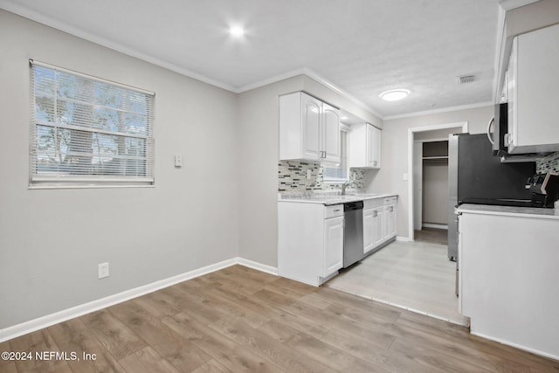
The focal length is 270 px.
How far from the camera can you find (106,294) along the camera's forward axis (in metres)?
2.49

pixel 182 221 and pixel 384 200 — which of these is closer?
pixel 182 221

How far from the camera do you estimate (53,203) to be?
2201 millimetres

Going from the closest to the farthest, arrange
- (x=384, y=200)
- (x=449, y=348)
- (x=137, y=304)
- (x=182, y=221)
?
1. (x=449, y=348)
2. (x=137, y=304)
3. (x=182, y=221)
4. (x=384, y=200)

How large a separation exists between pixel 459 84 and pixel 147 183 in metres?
4.14

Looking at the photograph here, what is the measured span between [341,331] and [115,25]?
3.14m

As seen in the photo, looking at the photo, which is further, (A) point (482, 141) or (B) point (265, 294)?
(A) point (482, 141)

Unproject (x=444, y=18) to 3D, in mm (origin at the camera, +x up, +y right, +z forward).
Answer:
(1373, 1348, 2172)

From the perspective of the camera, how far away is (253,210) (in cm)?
362

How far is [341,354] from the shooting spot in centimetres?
180

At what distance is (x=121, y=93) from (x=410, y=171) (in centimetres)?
487

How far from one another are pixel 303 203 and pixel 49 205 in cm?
236

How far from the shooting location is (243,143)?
374cm

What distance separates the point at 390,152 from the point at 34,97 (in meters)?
5.37

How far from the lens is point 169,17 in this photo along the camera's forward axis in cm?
215

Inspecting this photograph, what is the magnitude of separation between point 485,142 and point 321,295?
10.00 ft

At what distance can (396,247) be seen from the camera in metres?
4.68

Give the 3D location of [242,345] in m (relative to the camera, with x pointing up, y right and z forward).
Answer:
(-1.14, -0.27, 1.90)

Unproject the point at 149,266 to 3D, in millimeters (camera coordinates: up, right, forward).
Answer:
(-854, -1378, 2818)

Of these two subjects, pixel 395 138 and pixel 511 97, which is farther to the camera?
pixel 395 138

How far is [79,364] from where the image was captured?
1696 millimetres

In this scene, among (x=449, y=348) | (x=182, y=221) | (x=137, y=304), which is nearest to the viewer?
(x=449, y=348)

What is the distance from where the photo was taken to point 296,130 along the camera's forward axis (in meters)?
3.21
